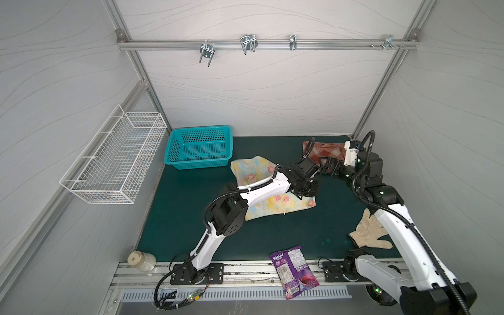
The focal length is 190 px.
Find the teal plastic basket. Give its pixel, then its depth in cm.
(209, 147), 118.1 cm
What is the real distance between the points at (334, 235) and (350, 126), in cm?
69.9
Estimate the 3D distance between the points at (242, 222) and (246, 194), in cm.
8.6
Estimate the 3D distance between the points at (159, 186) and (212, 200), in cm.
67.2
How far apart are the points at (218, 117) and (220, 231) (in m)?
0.77
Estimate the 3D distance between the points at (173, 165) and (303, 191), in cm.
69.1
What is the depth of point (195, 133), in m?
1.16
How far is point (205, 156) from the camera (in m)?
1.14
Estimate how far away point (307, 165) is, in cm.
69.9
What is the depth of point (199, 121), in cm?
117.3
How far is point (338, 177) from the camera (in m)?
0.68
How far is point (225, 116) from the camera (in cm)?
115.8
